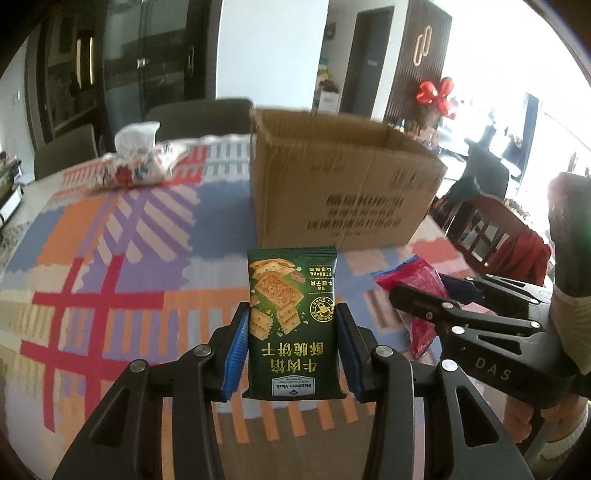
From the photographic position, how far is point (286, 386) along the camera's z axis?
9.3cm

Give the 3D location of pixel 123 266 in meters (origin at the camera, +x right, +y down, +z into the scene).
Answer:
(-0.229, 0.020, 0.244)

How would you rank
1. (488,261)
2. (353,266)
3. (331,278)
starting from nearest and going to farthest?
(331,278) < (353,266) < (488,261)

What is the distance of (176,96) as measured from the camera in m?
1.050

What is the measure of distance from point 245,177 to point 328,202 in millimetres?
245

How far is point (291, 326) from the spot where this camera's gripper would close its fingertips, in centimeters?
2.6

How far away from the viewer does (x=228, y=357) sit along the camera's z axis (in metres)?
0.077

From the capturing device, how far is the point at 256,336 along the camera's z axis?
0.335 ft

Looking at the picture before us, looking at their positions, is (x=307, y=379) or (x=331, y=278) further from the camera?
(x=331, y=278)

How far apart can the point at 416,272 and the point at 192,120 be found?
71.0 cm

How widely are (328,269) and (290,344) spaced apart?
45mm

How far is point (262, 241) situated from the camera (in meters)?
0.258

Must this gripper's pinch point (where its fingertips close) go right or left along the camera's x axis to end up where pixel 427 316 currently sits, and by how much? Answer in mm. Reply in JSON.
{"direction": "right", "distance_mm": 92}

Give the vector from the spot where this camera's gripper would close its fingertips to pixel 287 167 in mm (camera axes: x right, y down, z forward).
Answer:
(-5, -109, 62)

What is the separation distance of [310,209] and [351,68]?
11.737 feet

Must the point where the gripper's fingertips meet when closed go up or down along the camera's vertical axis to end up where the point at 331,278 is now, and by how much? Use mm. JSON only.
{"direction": "up", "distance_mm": 20}

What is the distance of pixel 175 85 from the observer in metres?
0.987

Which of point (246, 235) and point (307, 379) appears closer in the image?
point (307, 379)

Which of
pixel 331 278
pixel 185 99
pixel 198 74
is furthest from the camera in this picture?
pixel 185 99

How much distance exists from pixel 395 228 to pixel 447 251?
0.482ft

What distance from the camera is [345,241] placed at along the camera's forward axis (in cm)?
29.1

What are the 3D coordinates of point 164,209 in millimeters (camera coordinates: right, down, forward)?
(-212, -68, 330)

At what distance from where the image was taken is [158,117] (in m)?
0.531

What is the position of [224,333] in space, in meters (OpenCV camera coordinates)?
(-0.030, 0.036, 0.091)

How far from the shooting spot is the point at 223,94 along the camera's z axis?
1.051 meters

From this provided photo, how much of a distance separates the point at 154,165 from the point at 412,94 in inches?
106.64

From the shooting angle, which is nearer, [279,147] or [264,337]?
[264,337]
